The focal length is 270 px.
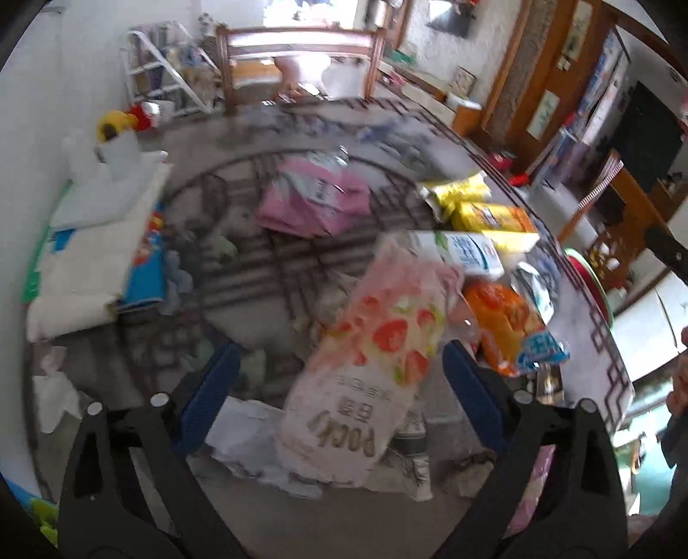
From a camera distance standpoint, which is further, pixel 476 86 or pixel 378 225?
pixel 476 86

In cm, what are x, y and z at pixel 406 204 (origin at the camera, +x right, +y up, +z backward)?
(8.9, 9.0, -34.9)

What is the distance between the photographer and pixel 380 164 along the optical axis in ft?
1.30

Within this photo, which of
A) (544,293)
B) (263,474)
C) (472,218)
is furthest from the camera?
(472,218)

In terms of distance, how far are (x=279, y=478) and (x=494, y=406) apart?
0.457 feet

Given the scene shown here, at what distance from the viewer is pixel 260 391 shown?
197 mm

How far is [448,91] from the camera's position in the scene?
7.056 feet

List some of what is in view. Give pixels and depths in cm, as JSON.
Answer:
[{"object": "wooden chair", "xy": [301, 60], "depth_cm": 49.1}, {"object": "orange snack bag", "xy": [503, 323], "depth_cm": 21.2}, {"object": "white-and-blue carton", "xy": [469, 252], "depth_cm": 26.2}, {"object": "patterned grey rug", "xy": [267, 275], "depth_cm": 25.9}, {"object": "pink packet", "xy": [318, 196], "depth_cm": 24.6}, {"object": "pink strawberry Pocky box", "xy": [366, 370], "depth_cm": 13.4}]

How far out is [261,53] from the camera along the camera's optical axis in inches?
17.34

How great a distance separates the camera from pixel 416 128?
1.676ft

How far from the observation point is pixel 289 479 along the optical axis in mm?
126

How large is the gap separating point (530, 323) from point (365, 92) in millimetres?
662

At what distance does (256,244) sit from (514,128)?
2.61 meters

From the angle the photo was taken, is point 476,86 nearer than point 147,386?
No

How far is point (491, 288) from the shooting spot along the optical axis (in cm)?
25.3

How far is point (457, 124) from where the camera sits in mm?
2149

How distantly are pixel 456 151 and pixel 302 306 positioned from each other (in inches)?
17.97

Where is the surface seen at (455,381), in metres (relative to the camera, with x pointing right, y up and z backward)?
(0.045, -0.045, -0.092)
